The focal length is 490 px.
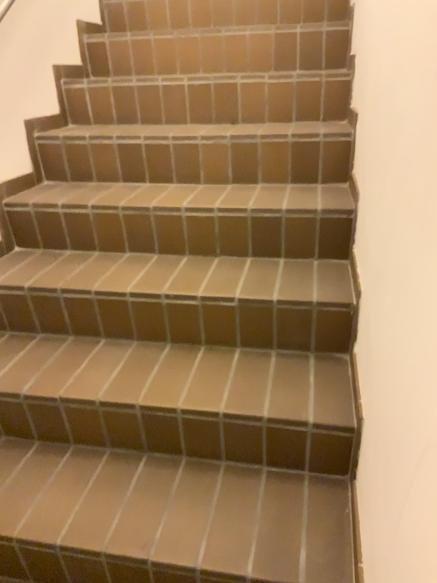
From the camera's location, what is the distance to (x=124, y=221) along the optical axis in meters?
1.65

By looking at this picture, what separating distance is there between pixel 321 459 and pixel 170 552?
16.2 inches

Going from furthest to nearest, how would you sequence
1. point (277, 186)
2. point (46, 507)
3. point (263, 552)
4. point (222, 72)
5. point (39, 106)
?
1. point (222, 72)
2. point (39, 106)
3. point (277, 186)
4. point (46, 507)
5. point (263, 552)

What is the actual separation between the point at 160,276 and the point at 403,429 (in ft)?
3.22

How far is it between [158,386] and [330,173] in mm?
954

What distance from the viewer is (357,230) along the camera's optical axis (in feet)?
4.38

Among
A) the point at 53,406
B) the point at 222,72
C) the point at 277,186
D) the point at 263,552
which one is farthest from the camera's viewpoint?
the point at 222,72

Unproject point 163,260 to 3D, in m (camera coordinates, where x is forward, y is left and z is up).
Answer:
(1.61, 0.18, 0.10)

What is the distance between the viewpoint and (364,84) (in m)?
1.35

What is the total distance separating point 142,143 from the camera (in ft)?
5.94

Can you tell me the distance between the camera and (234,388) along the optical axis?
1.28 meters

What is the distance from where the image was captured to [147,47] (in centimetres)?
219

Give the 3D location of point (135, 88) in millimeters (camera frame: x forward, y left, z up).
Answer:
(2008, 339, 831)

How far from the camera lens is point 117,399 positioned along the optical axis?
1259mm

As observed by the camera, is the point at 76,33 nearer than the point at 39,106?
No

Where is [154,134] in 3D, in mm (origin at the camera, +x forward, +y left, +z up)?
(1806, 237, 578)

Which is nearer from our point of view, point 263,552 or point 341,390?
point 263,552

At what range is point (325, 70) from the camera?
1.99 m

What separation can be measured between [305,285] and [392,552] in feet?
2.69

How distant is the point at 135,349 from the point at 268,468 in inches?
20.4

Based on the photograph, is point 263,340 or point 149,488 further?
point 263,340

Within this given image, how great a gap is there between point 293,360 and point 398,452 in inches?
28.5

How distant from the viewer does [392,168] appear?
836mm
